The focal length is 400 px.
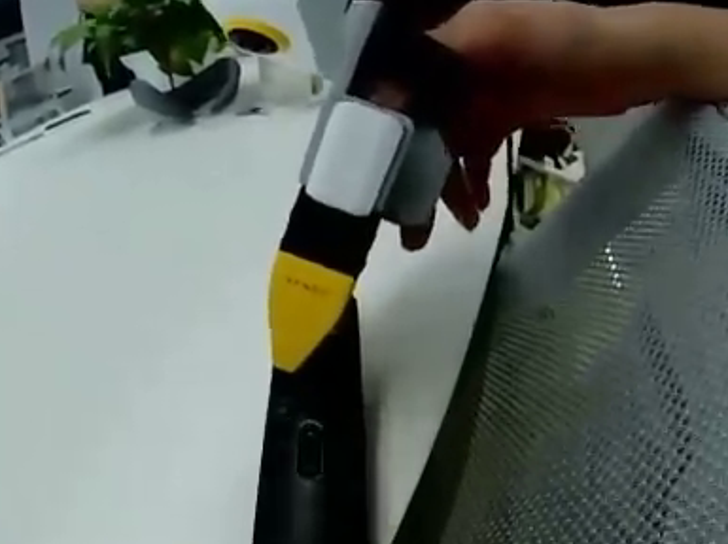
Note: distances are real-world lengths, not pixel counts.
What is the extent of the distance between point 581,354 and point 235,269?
7.71 inches

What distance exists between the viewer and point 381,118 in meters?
0.097

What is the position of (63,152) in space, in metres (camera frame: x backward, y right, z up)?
(-0.489, -0.460, 0.225)

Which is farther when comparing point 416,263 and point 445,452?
point 416,263

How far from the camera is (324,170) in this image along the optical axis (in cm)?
10.6

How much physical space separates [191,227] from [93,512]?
0.703 ft

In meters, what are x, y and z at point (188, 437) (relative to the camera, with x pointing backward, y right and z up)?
(-0.144, -0.073, -0.067)

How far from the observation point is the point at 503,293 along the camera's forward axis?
232 mm

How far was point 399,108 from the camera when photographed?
104mm

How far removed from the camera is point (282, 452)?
110mm

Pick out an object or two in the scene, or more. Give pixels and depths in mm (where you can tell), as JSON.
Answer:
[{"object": "slim black remote control", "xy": [303, 459], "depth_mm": 109}, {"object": "white table", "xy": [29, 367], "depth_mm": 164}, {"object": "potted plant", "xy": [171, 17]}]

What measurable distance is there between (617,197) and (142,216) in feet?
1.091

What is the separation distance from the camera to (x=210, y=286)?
0.736 ft

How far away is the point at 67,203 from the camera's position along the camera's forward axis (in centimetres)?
33.1

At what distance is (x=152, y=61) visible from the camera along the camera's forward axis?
20.94 inches

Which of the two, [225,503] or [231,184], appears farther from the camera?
[231,184]

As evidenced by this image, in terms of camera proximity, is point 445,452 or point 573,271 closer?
point 445,452

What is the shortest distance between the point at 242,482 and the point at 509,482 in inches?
4.13
